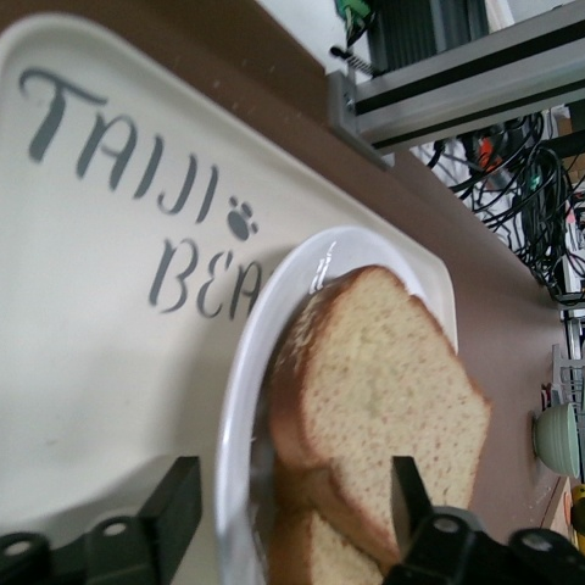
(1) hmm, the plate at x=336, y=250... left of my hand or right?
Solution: right
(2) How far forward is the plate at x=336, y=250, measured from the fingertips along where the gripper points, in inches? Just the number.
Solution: 2.6
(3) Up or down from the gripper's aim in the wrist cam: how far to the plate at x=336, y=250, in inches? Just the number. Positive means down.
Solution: -3.1
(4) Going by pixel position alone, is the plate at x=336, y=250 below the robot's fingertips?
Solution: no
